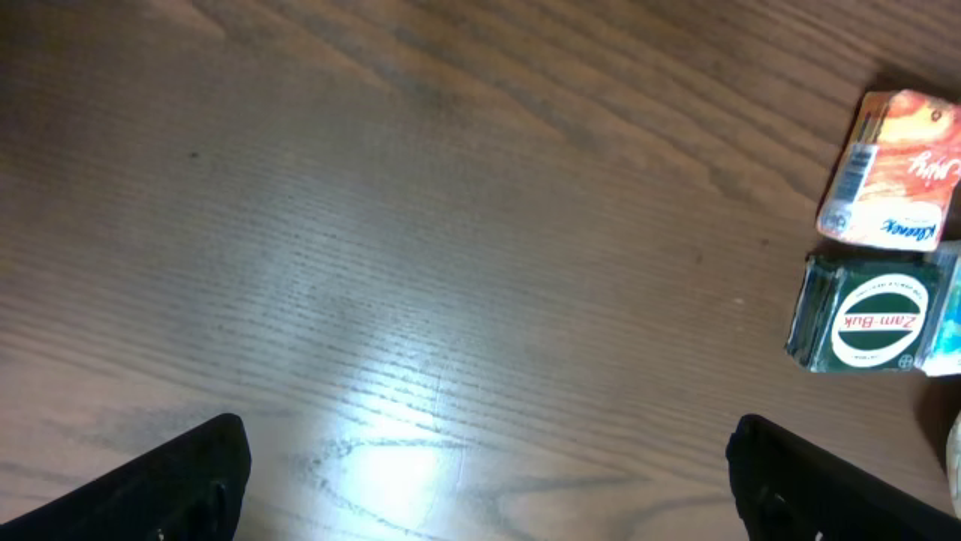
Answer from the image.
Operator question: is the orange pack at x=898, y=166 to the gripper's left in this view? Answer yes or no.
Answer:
no
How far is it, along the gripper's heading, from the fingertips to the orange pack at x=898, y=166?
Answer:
About 16.3cm along the axis.
